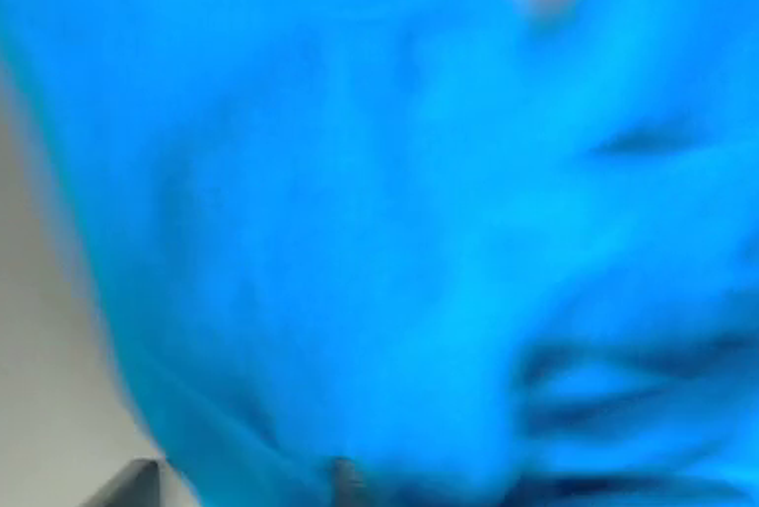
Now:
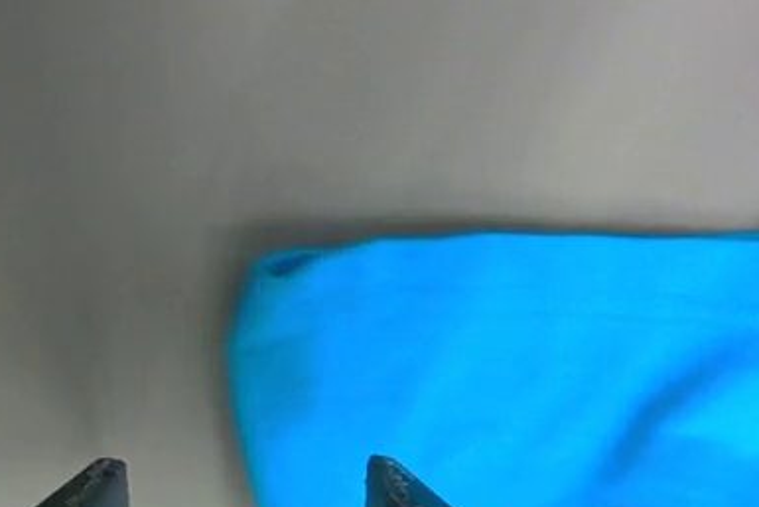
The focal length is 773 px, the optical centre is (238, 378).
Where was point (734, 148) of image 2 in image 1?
out of view
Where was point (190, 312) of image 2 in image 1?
out of view
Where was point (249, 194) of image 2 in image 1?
out of view
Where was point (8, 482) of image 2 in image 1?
out of view
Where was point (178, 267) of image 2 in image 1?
out of view
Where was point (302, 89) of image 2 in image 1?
out of view
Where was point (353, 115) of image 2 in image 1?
out of view
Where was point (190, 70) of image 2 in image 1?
out of view
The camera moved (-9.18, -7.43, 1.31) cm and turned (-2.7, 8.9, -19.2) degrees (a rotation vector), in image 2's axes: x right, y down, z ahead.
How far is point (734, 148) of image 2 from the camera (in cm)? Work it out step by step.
In image 1: out of view, so can't triangulate
Depth by eye ≈ 16.7 cm
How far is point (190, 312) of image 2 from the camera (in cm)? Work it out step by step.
In image 1: out of view, so can't triangulate
Depth by eye ≈ 14.8 cm
